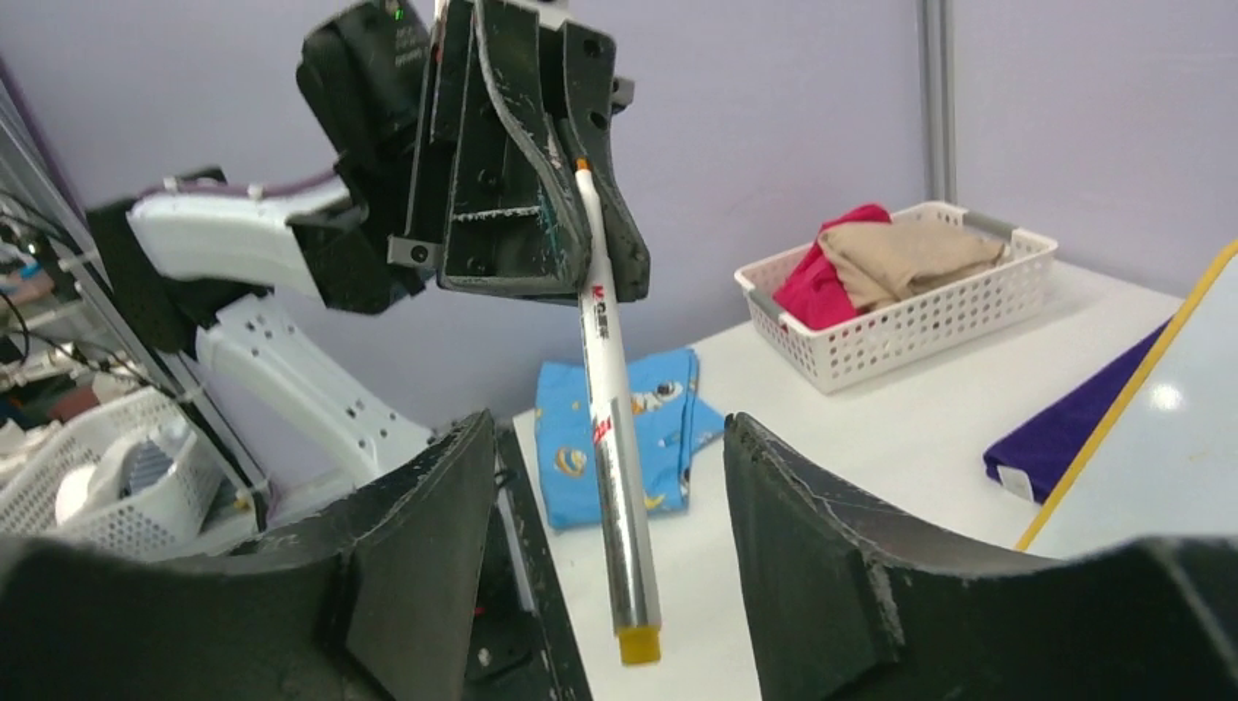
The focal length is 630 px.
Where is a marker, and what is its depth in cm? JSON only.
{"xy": [621, 488], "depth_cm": 14.5}
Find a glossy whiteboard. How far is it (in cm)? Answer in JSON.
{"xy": [1149, 482], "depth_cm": 32.2}
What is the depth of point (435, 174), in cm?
23.0
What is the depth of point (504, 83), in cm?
20.1
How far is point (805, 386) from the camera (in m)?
0.703
